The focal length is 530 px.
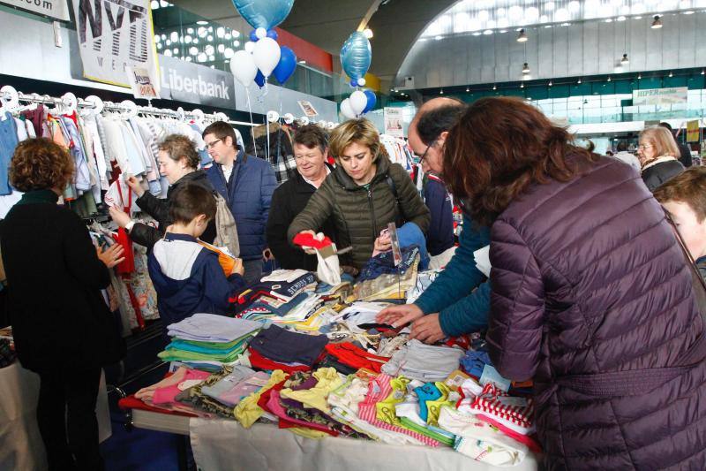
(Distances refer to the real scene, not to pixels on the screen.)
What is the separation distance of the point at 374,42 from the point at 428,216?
1581 centimetres

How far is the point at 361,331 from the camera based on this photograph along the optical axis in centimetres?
206

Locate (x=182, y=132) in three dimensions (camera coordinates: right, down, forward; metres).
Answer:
(-1.68, -1.01, 5.24)

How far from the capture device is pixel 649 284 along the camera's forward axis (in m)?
1.12

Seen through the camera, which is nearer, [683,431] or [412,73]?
[683,431]

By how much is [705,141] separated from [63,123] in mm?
10033

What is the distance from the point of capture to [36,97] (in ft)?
13.0

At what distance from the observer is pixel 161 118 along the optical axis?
535cm

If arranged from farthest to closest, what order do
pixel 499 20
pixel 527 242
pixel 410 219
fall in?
pixel 499 20, pixel 410 219, pixel 527 242

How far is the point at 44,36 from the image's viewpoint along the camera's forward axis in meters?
4.54

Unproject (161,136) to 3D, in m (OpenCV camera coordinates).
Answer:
(-1.78, -0.92, 4.94)

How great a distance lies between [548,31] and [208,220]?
21431 mm

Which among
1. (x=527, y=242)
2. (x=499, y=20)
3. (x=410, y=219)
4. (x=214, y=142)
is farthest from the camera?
(x=499, y=20)

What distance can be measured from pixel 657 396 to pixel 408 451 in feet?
2.11

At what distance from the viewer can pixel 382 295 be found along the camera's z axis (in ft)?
7.70

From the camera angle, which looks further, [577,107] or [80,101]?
[577,107]

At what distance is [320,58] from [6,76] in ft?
26.3

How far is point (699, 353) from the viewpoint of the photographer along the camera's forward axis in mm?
1188

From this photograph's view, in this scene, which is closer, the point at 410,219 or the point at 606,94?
the point at 410,219

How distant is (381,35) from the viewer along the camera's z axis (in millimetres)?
17484

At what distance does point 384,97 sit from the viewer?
1842 cm

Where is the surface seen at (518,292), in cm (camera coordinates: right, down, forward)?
(35, 12, 113)

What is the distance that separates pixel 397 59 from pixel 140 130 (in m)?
14.1
